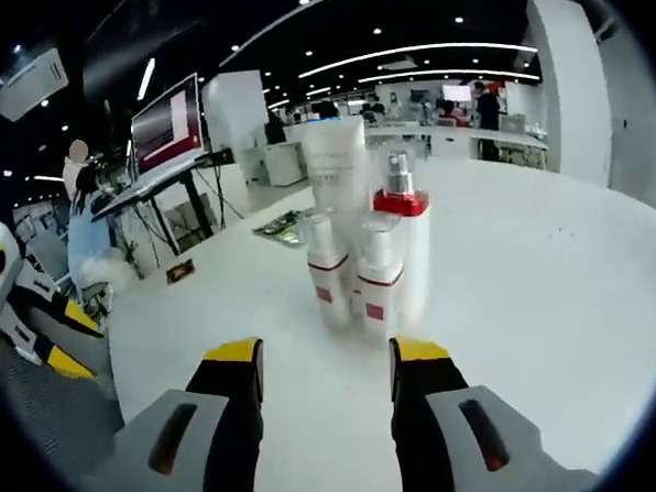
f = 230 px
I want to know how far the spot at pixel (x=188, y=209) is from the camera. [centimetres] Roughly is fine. About 216 cm from the camera.
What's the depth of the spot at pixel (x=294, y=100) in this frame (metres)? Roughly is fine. 4.75 m.
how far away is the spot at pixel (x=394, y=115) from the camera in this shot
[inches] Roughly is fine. It's 193 in away.
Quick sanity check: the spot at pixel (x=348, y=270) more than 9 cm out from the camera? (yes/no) yes
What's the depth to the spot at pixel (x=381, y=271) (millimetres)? It's 151 mm away.
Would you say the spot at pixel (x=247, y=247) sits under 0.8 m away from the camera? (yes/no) yes
